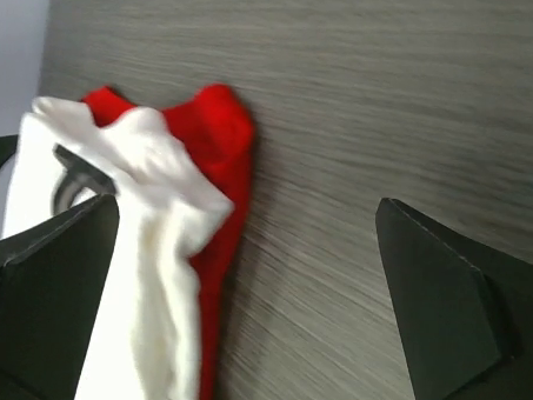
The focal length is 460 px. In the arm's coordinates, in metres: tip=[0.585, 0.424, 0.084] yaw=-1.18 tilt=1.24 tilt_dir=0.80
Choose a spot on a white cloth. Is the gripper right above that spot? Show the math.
White cloth: at (141, 366)
Going straight down, the gripper lands at: (342, 214)
Gap right in the image ≈ -0.073 m
Gap up in the image ≈ -0.063 m
Image right, in the arm's axes = (cos(yaw), sin(yaw)) = (cos(-1.18), sin(-1.18)) = (0.381, -0.925)
Image up, in the arm's axes = (-sin(yaw), cos(yaw)) = (0.925, 0.381)
Move = gap right * image right + gap up * image up = -0.073 * (0.381, -0.925) + (-0.063) * (0.925, 0.381) = (-0.086, 0.044) m
Goal = tip + move = (0.585, 0.424) + (-0.086, 0.044) = (0.499, 0.468) m
Length of the move = sqrt((-0.086)^2 + 0.044^2) = 0.097 m
Lined up (within 0.02 m)? 0.097 >= 0.02, so no
